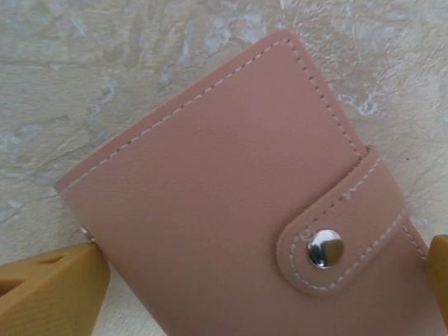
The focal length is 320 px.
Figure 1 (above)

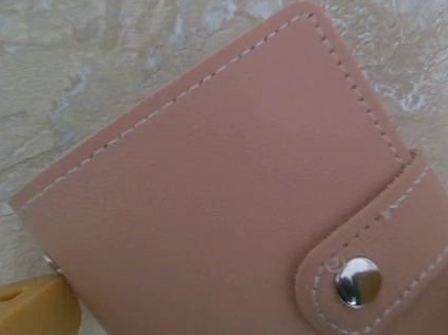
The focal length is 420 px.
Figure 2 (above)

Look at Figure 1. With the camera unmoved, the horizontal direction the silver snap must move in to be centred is left.
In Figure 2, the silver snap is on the right.
